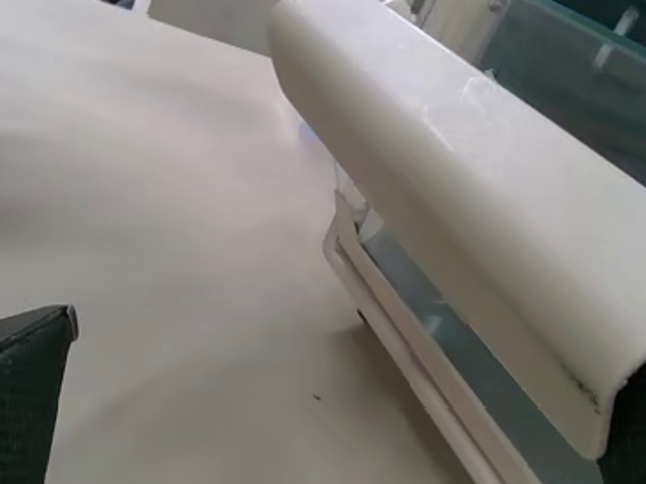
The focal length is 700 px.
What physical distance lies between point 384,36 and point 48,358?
0.269ft

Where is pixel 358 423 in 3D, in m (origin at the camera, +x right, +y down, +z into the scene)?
(0.013, 0.069, 0.262)

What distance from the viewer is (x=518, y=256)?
0.089 meters

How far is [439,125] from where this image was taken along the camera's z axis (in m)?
0.107

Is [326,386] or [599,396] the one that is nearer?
[599,396]

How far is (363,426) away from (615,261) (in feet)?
0.625

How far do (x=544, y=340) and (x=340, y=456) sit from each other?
0.170 meters

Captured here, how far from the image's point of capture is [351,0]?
145mm

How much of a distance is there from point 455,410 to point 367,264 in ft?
0.238

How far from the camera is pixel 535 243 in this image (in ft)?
0.288

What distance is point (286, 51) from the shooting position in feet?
0.472

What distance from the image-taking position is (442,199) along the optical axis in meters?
0.100

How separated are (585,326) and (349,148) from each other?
5.9 cm

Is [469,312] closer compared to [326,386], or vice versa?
[469,312]

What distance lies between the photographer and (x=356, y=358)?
30.0cm

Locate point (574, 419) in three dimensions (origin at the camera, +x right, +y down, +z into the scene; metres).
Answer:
(0.031, 0.022, 0.086)

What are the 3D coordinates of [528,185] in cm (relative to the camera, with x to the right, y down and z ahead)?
(2.7, -0.7, 9.5)

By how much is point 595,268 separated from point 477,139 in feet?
0.094

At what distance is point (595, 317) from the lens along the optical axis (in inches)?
3.17

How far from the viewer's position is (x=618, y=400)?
82mm
